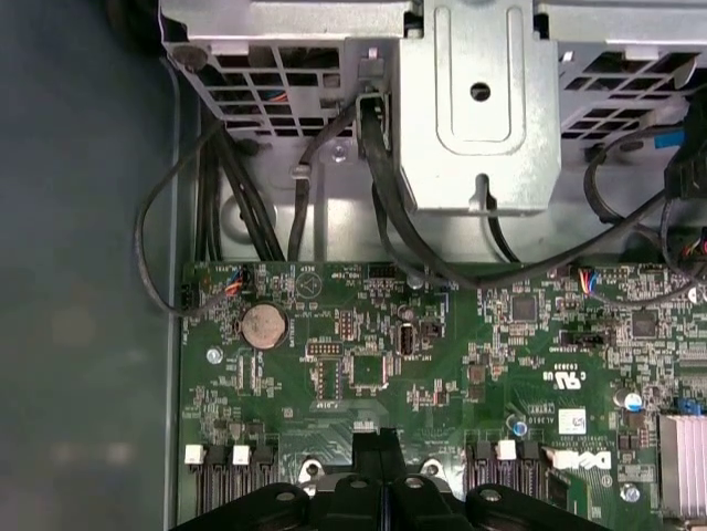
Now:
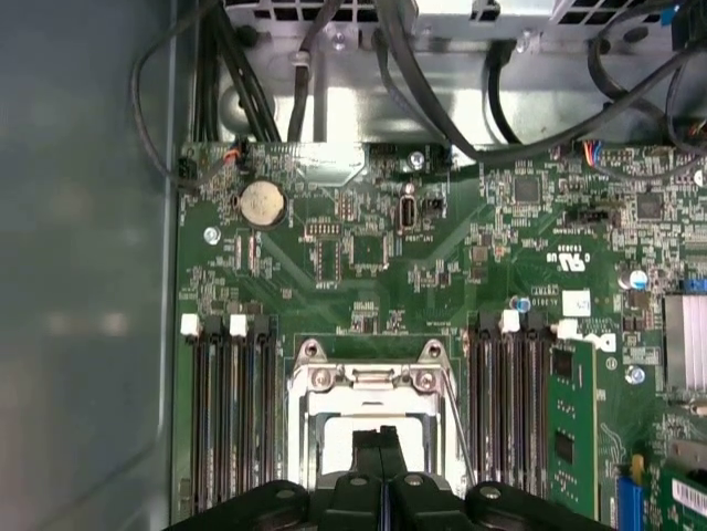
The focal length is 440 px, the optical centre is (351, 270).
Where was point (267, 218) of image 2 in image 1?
[269, 342]
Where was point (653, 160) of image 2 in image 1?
[648, 278]
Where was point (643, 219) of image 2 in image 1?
[638, 337]
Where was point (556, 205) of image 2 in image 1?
[552, 323]
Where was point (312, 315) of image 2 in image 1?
[312, 435]
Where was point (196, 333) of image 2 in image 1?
[199, 462]
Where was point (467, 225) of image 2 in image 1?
[465, 344]
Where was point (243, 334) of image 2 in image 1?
[246, 463]
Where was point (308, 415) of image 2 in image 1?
out of view
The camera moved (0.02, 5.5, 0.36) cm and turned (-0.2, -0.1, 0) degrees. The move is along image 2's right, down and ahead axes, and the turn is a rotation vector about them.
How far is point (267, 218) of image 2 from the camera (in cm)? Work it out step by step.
In image 1: (269, 342)
Lens distortion: small
With the camera's turn undone = (269, 342) rotated by (0.2, 0.1, 0) degrees = (270, 340)
Shift in y = 340 - 218 = 122 px
Pixels from centre = 340 - 270 = 70 px
Depth = (focal length × move down - pixels from centre × move ahead) / shift = (440 × 5.5 - 70 × 0.36) / 122 = (2420 - 25.2) / 122 = 2394.8 / 122 = 19.6 cm
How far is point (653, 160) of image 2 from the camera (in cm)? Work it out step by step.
In image 1: (648, 278)
Lens distortion: small
With the camera's turn undone = (648, 278) rotated by (0.2, 0.1, 0) degrees = (649, 276)
Shift in y = 276 - 160 = 116 px
Pixels from centre = 276 - 270 = 6 px
Depth = (focal length × move down - pixels from centre × move ahead) / shift = (440 × 5.5 - 6 × 0.36) / 116 = (2420 - 2.16) / 116 = 2417.84 / 116 = 20.8 cm
